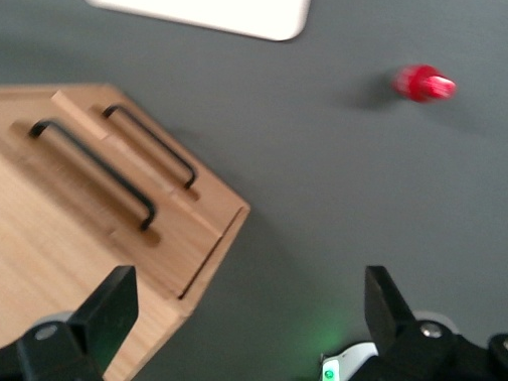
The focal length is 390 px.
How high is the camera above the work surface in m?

0.665 metres

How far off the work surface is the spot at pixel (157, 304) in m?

0.340 metres

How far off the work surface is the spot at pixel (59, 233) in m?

0.338 metres

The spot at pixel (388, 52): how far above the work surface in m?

0.000 metres

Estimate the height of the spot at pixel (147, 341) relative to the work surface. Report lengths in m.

0.341 metres

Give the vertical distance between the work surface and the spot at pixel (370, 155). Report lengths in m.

0.000 metres

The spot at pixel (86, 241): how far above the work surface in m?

0.337 metres

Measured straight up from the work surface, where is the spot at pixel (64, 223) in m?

0.337 metres

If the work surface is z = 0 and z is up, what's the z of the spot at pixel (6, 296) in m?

0.338 metres

